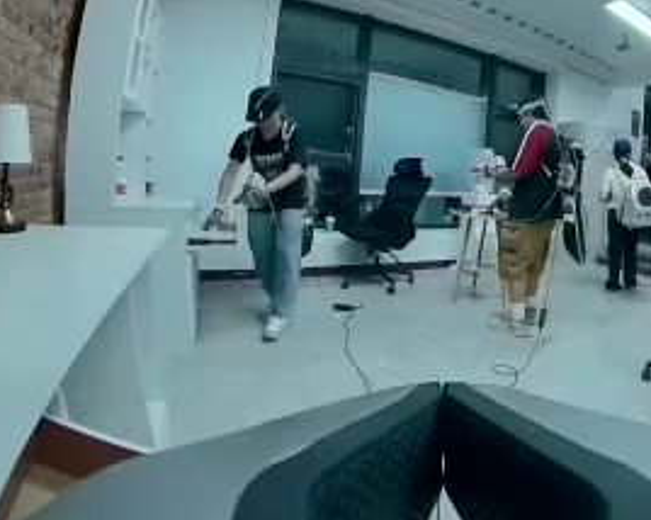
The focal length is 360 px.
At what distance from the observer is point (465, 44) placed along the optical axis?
3661 millimetres

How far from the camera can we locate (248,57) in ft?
9.521

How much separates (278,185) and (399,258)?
6.438 ft

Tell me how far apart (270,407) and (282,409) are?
5.6 centimetres

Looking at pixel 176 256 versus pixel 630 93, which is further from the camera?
pixel 630 93

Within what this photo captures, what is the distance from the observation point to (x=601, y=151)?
11.818 feet

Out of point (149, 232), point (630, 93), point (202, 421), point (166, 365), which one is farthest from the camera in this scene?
point (630, 93)

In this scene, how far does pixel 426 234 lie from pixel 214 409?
9.248ft

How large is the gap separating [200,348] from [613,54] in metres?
5.609

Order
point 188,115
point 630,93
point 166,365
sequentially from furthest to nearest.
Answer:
point 630,93 > point 188,115 > point 166,365

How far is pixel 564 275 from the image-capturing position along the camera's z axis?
3.427 meters

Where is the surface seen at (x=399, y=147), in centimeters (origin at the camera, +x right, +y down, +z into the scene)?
(76.2, -121.6, 378.1)

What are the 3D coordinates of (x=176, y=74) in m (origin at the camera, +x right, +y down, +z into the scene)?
(-1.258, -1.421, 2.768)

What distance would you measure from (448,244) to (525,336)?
6.081 ft

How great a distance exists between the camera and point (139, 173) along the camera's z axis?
2.372m

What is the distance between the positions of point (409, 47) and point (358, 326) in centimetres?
305.7

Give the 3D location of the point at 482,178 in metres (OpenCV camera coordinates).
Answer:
(1.616, -0.846, 3.534)

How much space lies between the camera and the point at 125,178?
6.985 ft

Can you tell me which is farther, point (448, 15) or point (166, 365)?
point (448, 15)

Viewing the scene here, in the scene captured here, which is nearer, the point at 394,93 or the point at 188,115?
the point at 188,115

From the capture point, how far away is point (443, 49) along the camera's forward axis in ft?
11.999

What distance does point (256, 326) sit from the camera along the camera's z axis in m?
2.413

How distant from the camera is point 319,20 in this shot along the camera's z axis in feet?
10.741
